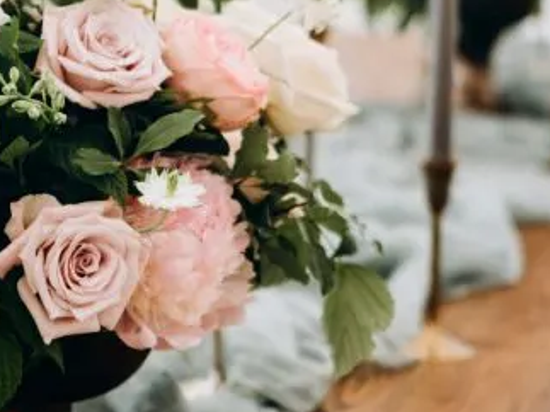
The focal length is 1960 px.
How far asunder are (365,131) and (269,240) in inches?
52.9

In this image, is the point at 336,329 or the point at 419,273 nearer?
the point at 336,329

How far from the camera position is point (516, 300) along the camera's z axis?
6.28ft

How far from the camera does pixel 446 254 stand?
1.99 metres

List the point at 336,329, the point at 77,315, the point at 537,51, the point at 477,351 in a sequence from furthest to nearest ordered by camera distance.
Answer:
the point at 537,51, the point at 477,351, the point at 336,329, the point at 77,315

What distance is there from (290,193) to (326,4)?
15cm

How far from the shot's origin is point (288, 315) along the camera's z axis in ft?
5.72

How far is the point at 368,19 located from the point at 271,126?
1453 millimetres

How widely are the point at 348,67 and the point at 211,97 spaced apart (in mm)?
1983

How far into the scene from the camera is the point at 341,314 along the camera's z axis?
1331 mm

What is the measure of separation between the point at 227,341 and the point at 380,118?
1.04 metres

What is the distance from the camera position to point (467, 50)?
9.36 ft

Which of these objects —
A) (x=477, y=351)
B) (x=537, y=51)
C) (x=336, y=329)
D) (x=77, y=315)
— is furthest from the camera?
(x=537, y=51)

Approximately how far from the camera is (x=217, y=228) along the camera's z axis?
117 cm

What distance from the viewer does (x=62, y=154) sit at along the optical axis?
44.3 inches

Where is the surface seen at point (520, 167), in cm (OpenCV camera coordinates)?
(31, -5, 247)

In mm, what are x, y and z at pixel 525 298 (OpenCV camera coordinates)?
(246, 91, 1921)

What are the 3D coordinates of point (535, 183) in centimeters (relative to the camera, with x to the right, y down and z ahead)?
(31, -3, 236)

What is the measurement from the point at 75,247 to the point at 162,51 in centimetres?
15

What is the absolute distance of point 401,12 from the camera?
2738 millimetres

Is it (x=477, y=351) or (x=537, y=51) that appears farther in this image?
(x=537, y=51)

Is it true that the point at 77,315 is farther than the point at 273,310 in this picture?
No

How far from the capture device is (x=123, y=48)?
1.16 metres
